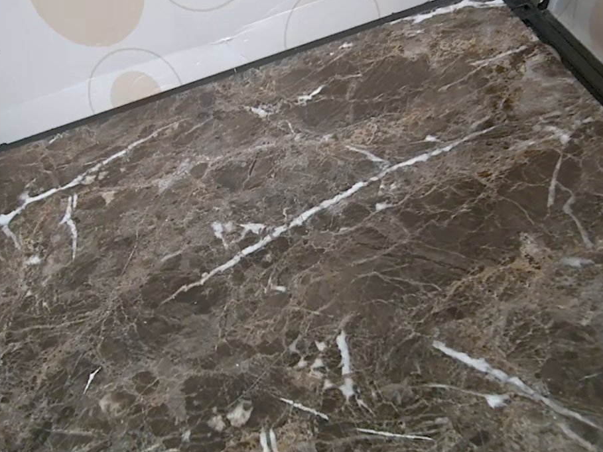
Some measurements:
The actual distance between the point at x=150, y=315 and the point at x=472, y=138 is close to 270 mm.
The real-world distance between the point at x=233, y=138 and the point at x=24, y=129 is approximately 267 mm.
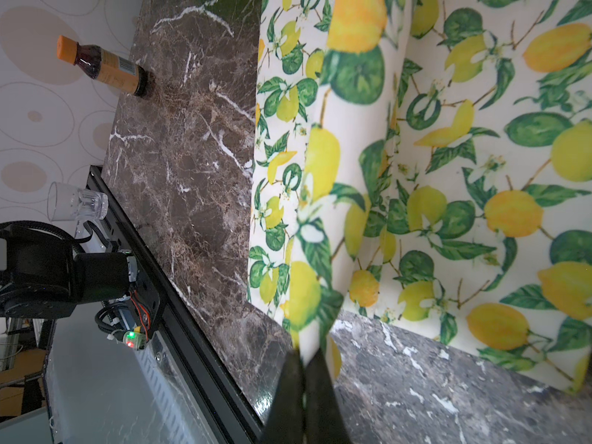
The actual distance between the point at x=287, y=125 and the point at x=497, y=118 is close to 137 mm.
The real-world distance between the point at x=127, y=320 and the point at x=206, y=60 is approximately 380 mm.
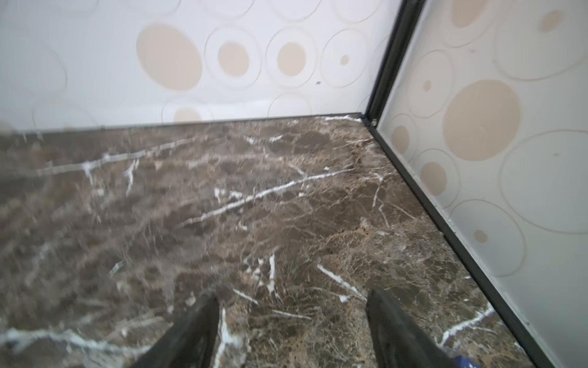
The actual distance between the point at x=490, y=18 and the point at x=148, y=124 is close to 595 mm.
The real-world distance between the point at x=133, y=174 and the point at x=226, y=216 is approximately 170 mm.
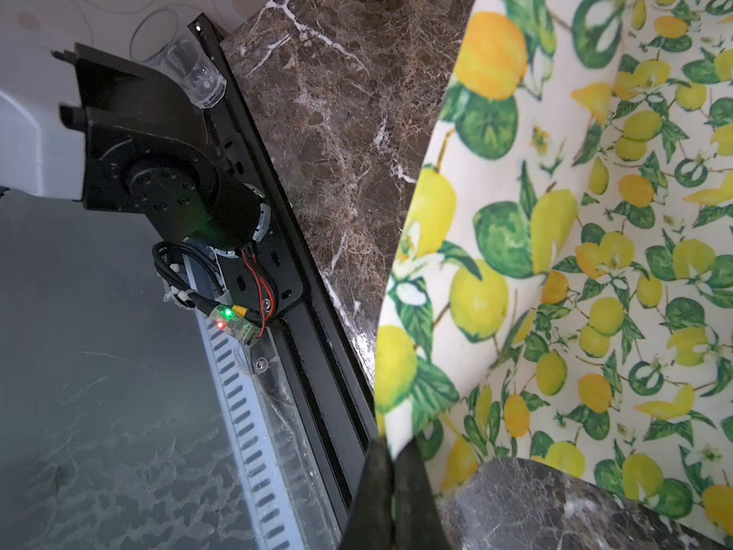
The actual distance between the point at x=211, y=489 and the point at x=702, y=174 is close to 439 mm.
The real-world distance between the point at x=445, y=160 and the point at x=547, y=451 is approximately 203 mm.
